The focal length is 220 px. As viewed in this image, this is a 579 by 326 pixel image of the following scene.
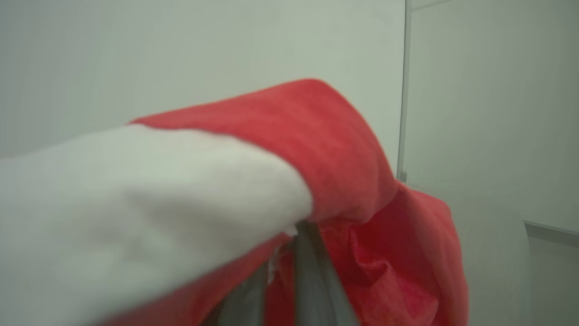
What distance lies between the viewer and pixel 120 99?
362 mm

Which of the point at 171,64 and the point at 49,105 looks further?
the point at 171,64

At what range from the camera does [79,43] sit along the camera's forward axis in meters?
0.309

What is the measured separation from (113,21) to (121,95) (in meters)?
0.112

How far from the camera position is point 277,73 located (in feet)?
1.675

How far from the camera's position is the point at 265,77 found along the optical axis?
0.500 m

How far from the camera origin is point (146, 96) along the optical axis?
386 mm

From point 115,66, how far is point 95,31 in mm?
54

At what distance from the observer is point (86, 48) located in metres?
0.315

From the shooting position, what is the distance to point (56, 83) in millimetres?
305

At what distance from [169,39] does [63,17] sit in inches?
5.77

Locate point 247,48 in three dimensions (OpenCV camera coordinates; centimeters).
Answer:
(-9.2, -27.9, 46.4)

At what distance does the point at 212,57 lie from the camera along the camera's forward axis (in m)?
0.433

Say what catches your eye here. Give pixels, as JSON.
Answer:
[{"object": "clothing", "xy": [326, 149]}]

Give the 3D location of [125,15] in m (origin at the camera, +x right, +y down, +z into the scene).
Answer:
(-0.265, -0.263, 0.334)

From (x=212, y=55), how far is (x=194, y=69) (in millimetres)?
46
